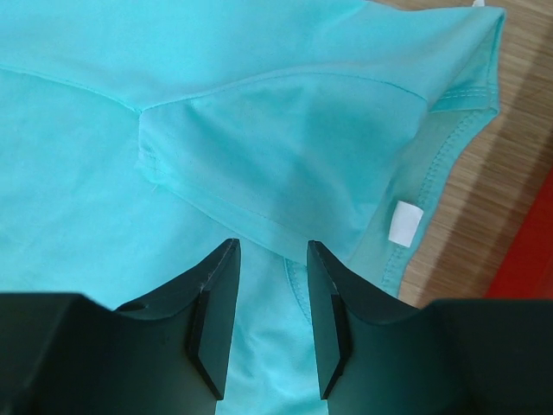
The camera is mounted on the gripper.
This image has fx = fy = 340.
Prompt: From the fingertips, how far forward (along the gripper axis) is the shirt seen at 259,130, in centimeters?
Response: 10.2 centimeters

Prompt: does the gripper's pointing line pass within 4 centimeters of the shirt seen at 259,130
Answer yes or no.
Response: yes

